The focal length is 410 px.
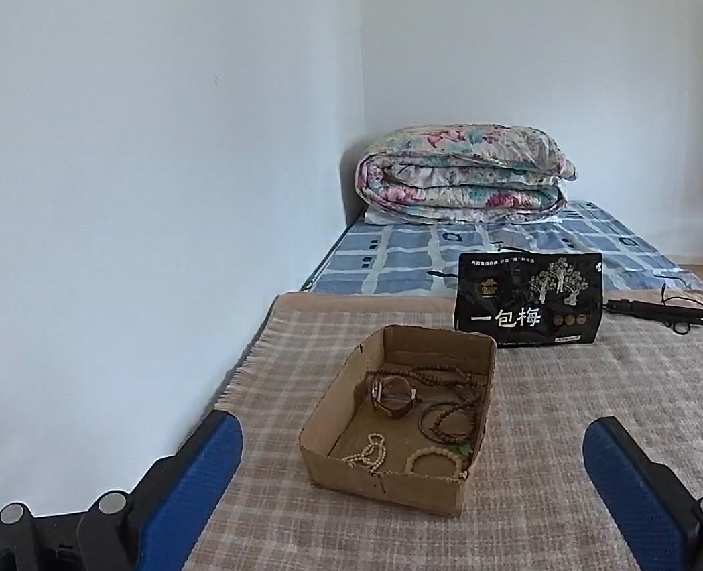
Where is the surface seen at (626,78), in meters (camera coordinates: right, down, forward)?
(1.202, -0.967, 1.389)

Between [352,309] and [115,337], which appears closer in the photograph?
[115,337]

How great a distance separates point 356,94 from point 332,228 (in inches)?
26.17

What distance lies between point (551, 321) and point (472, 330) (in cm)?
12.6

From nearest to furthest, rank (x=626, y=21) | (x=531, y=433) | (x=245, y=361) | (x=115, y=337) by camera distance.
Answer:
(x=115, y=337) < (x=531, y=433) < (x=245, y=361) < (x=626, y=21)

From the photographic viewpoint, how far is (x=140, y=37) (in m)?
0.36

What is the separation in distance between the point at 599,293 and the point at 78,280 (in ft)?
2.22

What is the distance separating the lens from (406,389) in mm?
527

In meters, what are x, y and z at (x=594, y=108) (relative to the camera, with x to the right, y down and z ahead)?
(1.050, -0.806, 1.485)

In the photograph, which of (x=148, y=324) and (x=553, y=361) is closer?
(x=148, y=324)

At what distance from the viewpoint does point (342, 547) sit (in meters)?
0.32

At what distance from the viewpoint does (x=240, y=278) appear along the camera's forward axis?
65.9 centimetres

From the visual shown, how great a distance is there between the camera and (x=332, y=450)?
0.44 meters

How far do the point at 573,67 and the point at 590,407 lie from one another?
1632 millimetres

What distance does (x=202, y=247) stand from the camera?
546mm

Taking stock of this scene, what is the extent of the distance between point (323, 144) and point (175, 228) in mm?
716

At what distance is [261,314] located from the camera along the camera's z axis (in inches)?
29.31

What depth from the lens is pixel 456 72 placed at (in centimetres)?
156.2

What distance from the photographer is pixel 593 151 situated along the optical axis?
155.9 centimetres

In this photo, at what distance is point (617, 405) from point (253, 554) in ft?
1.52

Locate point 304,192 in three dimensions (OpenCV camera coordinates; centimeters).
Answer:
(-11.5, -22.3, 97.3)

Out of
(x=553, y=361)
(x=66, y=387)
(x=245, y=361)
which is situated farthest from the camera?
(x=245, y=361)

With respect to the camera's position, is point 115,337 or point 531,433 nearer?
point 115,337
